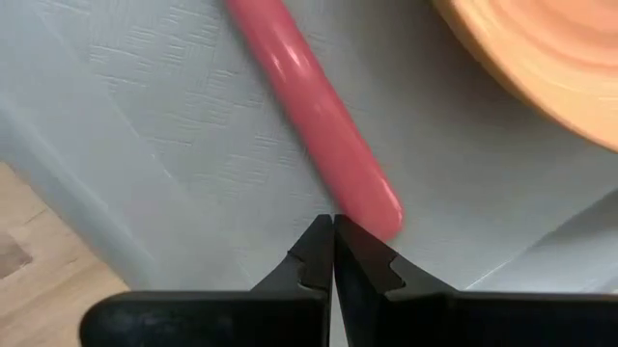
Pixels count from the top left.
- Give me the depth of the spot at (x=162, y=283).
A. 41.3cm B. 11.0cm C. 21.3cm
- B
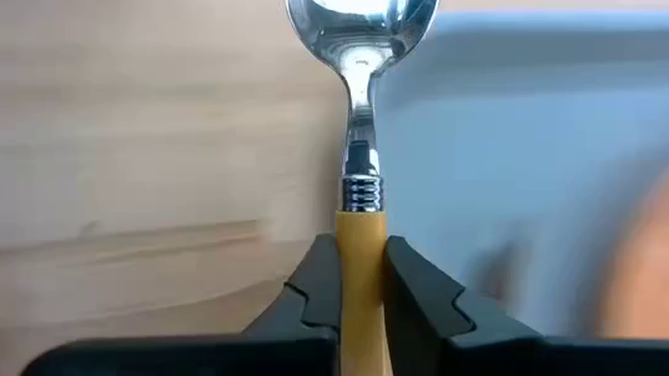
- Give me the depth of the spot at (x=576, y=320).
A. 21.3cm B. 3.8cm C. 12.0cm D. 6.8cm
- A
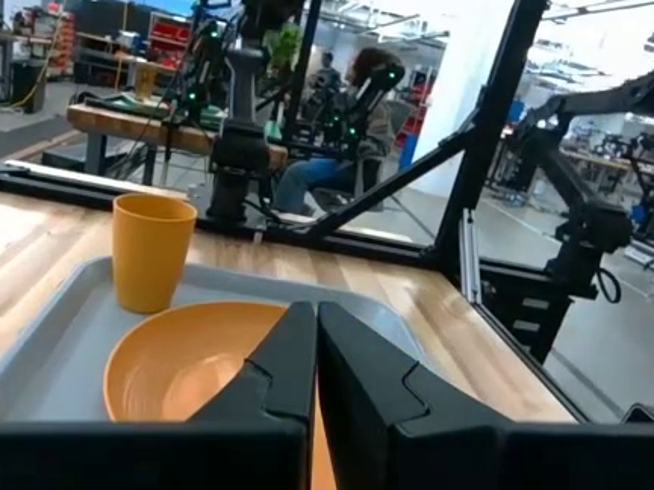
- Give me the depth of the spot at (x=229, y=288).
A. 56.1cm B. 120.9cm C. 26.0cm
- A
